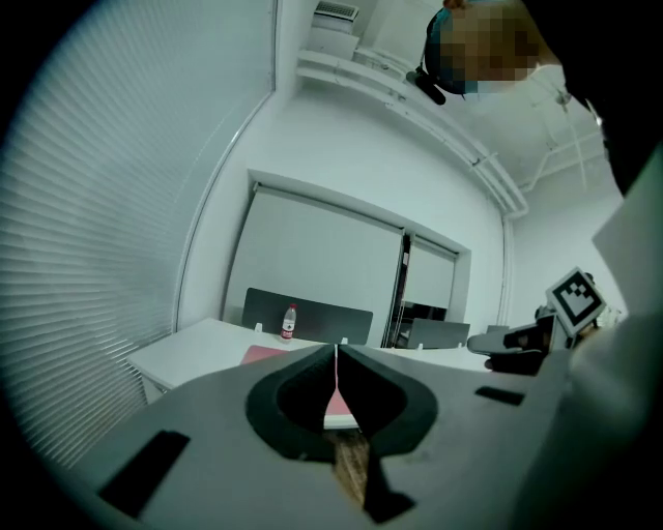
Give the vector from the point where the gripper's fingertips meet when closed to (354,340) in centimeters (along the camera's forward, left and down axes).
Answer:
(86.0, -13.1, 43.7)

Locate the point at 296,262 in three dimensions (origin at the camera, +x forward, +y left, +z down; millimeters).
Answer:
(1110, 269, -29)

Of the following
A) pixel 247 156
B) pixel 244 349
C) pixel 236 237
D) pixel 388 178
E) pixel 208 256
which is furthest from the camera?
pixel 388 178

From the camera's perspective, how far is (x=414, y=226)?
1273 mm

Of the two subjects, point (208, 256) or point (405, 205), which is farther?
point (405, 205)

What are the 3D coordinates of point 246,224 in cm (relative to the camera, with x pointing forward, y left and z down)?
(103.9, 64.9, -31.3)

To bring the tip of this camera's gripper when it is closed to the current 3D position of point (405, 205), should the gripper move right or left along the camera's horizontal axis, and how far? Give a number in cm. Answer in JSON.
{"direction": "right", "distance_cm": 60.0}

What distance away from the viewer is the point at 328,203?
1.21m

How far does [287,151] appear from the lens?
1.00 m

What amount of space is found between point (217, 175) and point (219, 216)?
23.6cm

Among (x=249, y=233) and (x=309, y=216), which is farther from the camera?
(x=309, y=216)

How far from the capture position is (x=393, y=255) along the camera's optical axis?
1.31 metres

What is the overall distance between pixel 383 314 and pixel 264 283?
0.98 metres

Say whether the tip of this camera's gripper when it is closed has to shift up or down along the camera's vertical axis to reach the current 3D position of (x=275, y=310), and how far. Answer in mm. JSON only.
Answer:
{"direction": "down", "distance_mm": 208}

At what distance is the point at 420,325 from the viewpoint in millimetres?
1066

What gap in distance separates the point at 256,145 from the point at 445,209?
70.79 inches

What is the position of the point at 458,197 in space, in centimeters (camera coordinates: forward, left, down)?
(143.2, -144.4, -80.5)

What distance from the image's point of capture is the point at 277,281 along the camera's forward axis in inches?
41.97

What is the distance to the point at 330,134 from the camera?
1.10 meters

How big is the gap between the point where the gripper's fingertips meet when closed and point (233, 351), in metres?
0.70

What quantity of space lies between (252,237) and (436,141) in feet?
6.90

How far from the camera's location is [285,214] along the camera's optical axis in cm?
111.5

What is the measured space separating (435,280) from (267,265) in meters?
1.61

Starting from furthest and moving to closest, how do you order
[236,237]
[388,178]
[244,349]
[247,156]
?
[388,178], [236,237], [247,156], [244,349]

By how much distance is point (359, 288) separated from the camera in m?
1.21

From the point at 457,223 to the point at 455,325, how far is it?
1050mm
